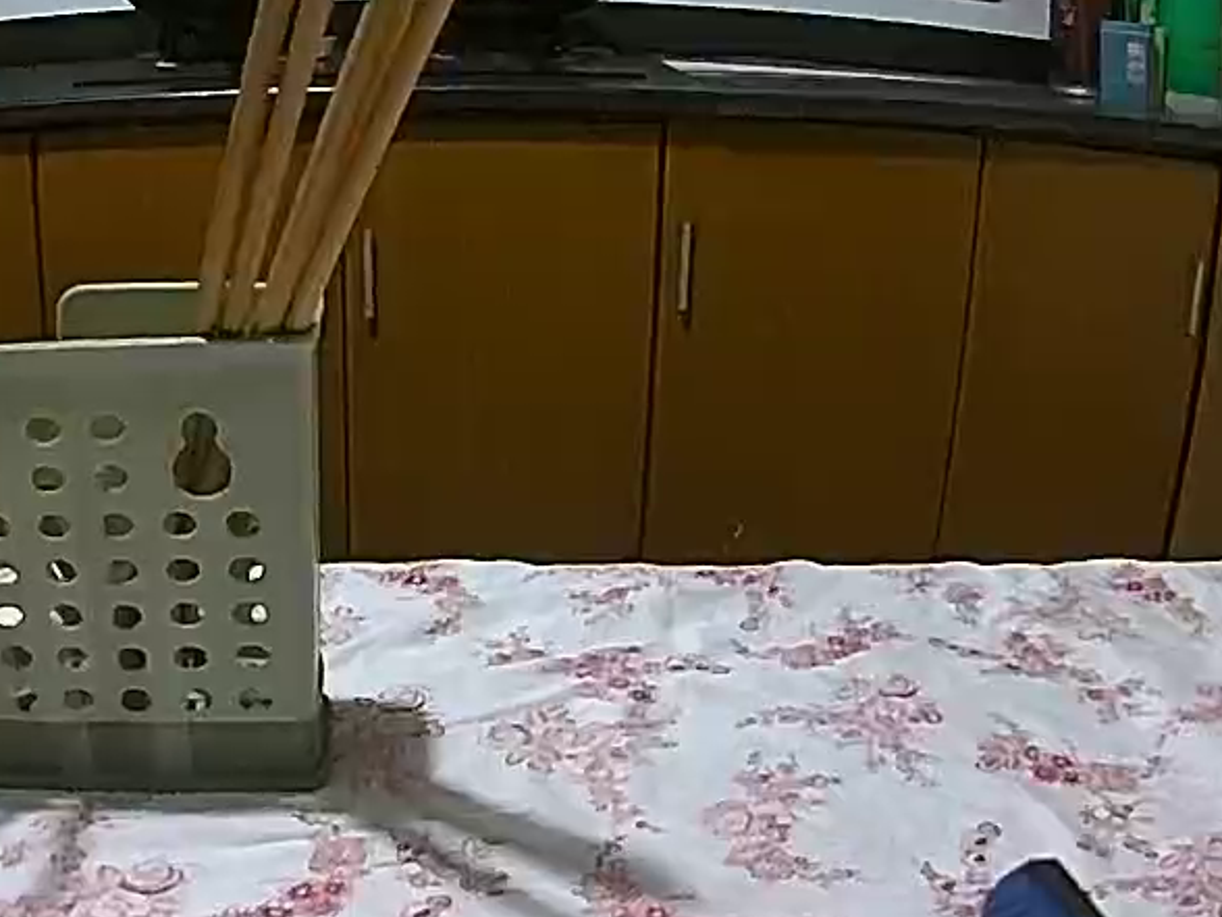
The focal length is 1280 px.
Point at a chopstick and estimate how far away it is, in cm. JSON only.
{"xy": [283, 3], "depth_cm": 26.2}
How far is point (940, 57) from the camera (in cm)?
194.5
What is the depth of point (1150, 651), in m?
0.471
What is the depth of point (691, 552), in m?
1.673
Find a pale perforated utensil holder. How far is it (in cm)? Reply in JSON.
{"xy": [100, 500], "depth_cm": 34.8}
